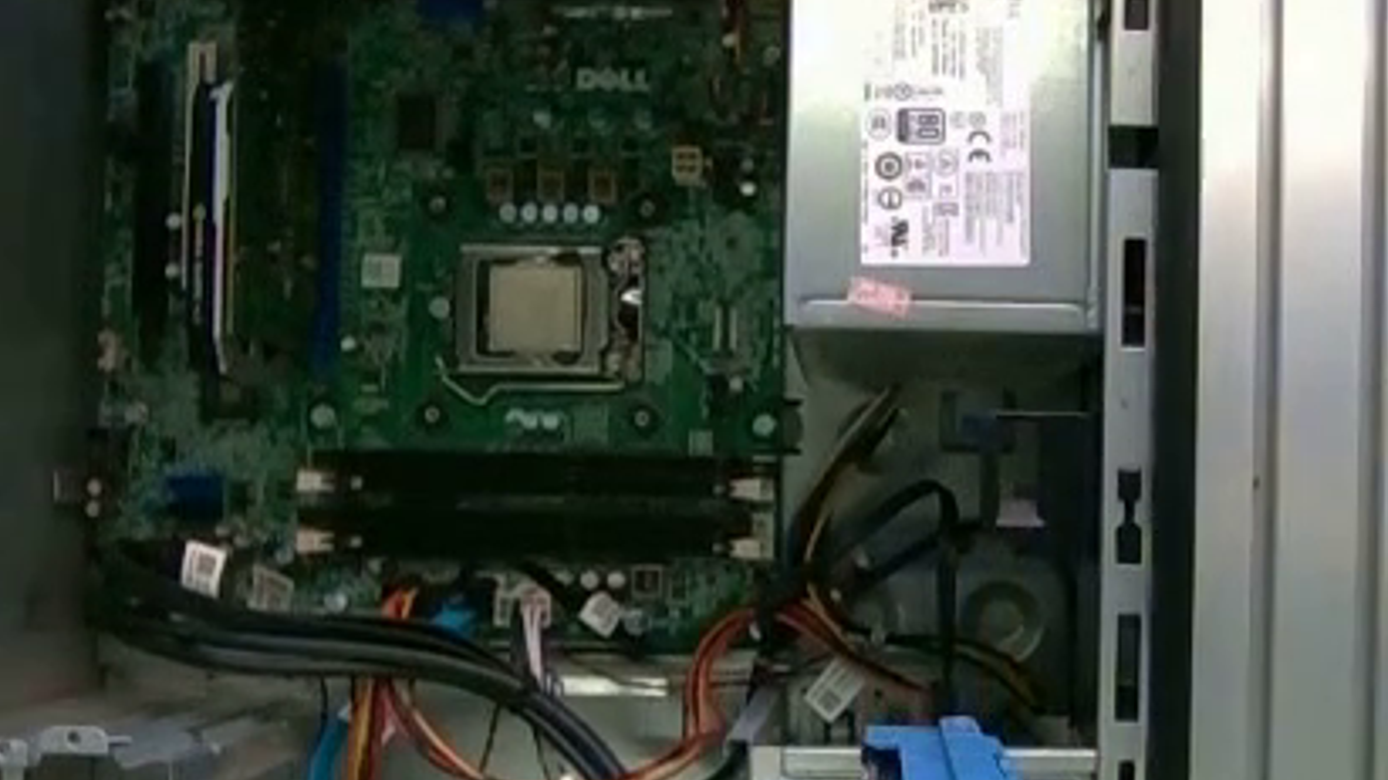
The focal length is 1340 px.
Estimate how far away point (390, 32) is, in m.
0.471
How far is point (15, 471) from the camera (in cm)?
43.0
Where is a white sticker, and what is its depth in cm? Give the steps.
Position in the image: (943, 119)
Opposite edges: (862, 116), (1028, 116)
Apparent size = 1028 − 862 = 166 px
Real size ≈ 4.2 cm
Distance = focal length × real size / apparent size = 1340 × 4.2 / 166 = 33.9 cm
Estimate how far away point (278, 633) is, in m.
0.402
